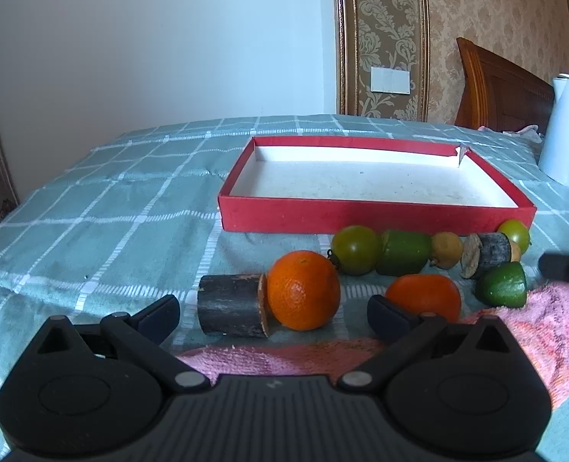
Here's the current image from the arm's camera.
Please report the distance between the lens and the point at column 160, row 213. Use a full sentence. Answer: By my estimate, the point at column 160, row 213 is 10.8 inches from the camera.
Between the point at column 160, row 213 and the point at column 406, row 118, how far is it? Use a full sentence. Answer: The vector from the point at column 406, row 118 to the point at column 160, row 213 has a length of 39.4 inches.
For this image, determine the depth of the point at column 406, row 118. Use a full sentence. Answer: The camera sees the point at column 406, row 118 at a depth of 37.8 inches.
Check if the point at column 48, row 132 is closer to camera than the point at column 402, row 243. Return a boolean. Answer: False
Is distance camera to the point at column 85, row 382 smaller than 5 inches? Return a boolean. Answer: True
